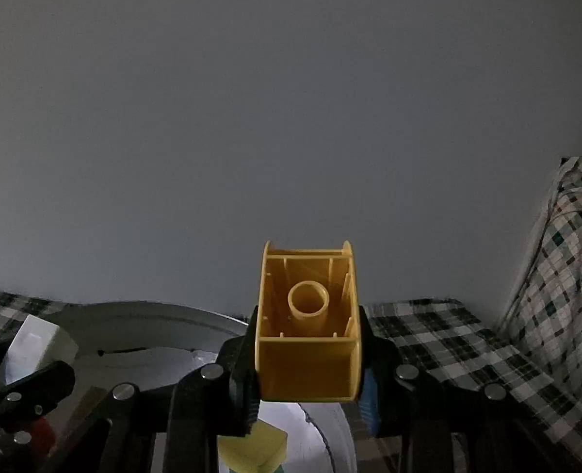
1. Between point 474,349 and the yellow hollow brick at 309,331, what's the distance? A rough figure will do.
31 cm
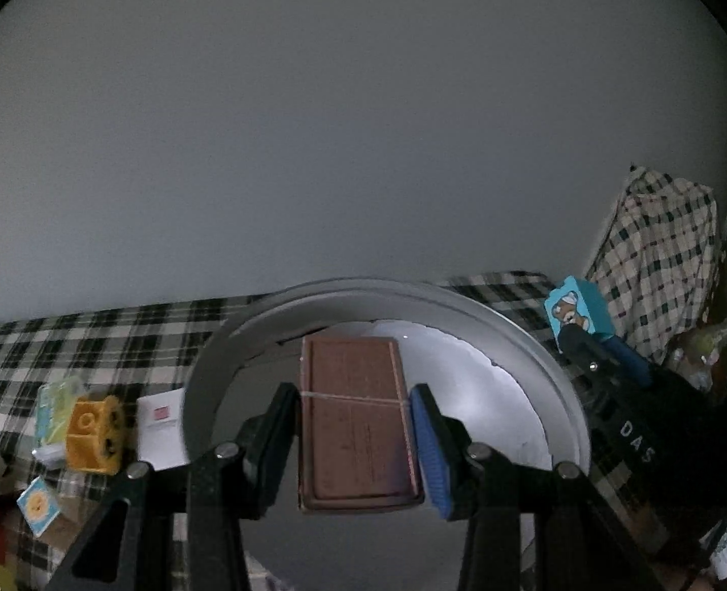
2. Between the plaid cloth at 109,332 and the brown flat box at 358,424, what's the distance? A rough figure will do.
37 cm
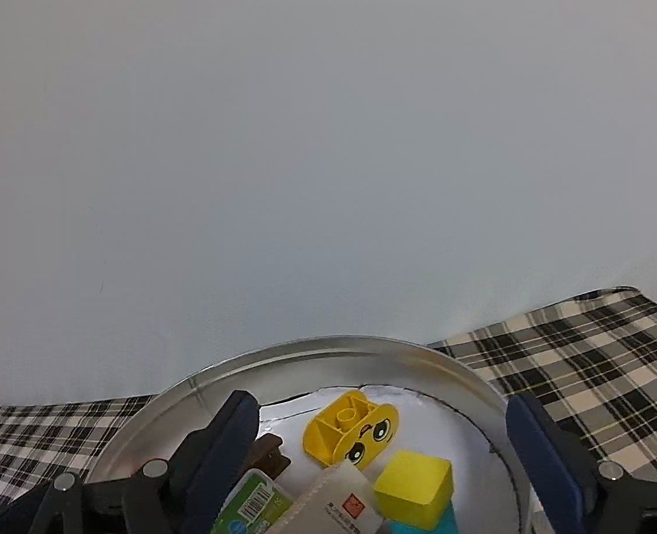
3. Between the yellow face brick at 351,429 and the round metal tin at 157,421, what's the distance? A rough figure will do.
15 cm
